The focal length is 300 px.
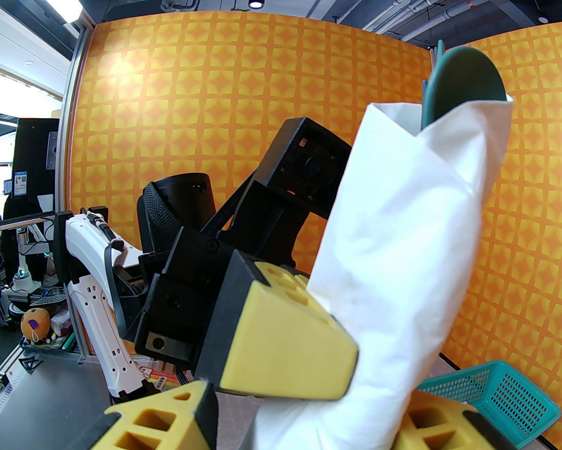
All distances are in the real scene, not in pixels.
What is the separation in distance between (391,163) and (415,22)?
399.5 centimetres

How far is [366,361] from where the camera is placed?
66mm

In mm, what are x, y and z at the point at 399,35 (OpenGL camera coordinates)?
(1516, 2747, -2932)

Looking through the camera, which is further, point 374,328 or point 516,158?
point 516,158

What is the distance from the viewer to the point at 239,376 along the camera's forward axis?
0.078 m

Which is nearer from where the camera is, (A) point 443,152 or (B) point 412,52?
(A) point 443,152

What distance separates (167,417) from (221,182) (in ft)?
2.080

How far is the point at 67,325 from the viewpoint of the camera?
0.661m

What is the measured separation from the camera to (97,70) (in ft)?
1.685

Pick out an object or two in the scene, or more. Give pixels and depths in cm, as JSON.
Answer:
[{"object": "round spoon bowl", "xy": [466, 84], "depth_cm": 5.8}]

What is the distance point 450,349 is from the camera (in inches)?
28.42

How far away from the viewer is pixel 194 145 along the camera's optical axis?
2.071ft

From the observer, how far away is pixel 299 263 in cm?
74.7

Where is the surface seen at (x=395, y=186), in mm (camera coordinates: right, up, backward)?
(27, 13, -67)

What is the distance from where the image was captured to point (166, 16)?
0.525m

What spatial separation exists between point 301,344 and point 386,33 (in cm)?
418.5

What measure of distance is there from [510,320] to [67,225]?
89.3 cm
